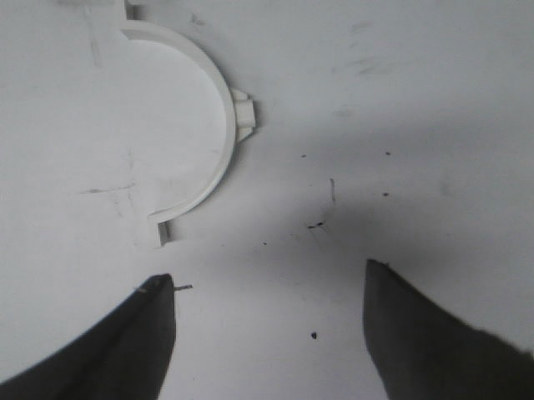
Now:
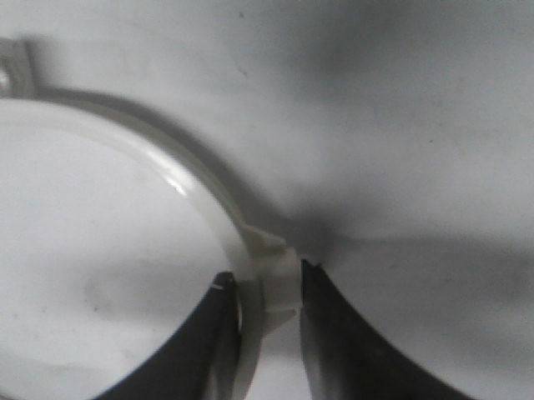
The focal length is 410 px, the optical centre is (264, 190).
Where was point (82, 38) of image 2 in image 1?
out of view
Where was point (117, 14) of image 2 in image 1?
out of view
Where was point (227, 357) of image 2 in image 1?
on the gripper
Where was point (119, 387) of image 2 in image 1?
on the gripper
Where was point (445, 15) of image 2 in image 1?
out of view
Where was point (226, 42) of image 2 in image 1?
out of view
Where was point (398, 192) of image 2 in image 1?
out of view
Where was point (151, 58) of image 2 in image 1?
out of view
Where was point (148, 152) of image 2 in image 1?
out of view
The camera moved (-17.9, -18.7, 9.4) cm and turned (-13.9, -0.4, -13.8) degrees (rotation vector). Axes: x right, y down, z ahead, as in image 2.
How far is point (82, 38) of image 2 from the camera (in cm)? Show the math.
Match in image 1: out of view, so can't triangulate
Depth by eye ≈ 11.6 cm
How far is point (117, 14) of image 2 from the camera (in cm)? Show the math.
Match in image 1: out of view, so can't triangulate
Depth by eye ≈ 11.5 cm
